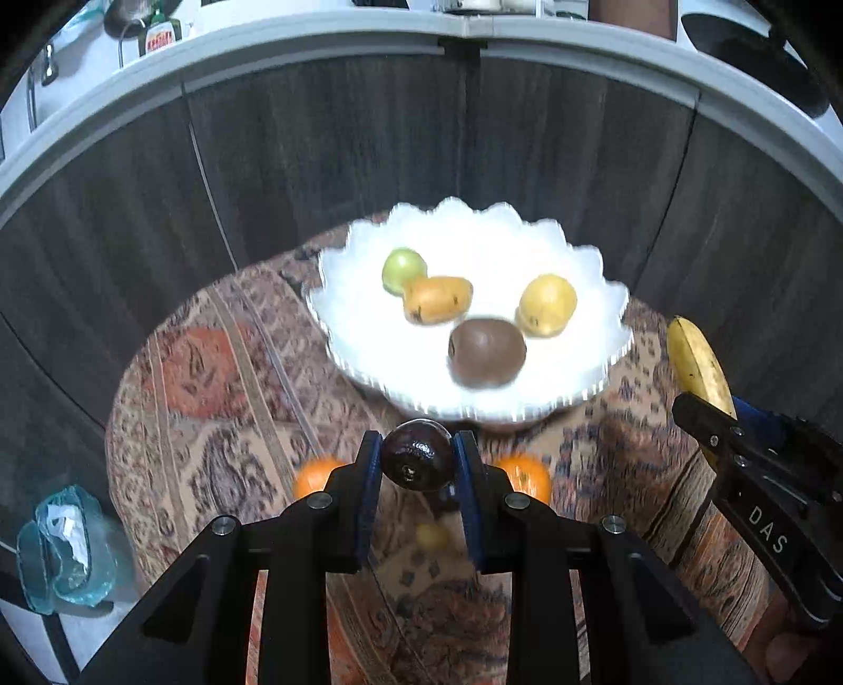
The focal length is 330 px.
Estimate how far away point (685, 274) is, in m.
0.305
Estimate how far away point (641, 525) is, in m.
0.182
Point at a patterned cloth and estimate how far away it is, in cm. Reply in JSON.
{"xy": [210, 421], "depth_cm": 24.2}
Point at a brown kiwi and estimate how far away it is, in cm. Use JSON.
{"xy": [487, 351], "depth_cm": 23.6}
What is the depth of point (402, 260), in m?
0.306
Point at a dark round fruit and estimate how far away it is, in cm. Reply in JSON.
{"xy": [418, 454], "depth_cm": 10.5}
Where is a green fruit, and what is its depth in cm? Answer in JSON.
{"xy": [402, 270], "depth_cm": 30.7}
